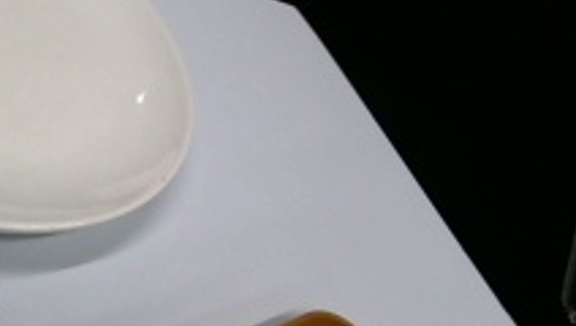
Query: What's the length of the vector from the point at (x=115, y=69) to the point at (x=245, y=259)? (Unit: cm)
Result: Around 11 cm
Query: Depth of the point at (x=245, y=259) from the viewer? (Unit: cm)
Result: Around 28 cm
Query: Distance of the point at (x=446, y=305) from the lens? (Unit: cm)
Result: Around 39 cm
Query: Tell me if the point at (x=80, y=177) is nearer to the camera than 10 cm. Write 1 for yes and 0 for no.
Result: 0
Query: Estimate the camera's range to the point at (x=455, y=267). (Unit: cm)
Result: Around 43 cm
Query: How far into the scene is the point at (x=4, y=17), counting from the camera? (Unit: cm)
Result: Around 25 cm
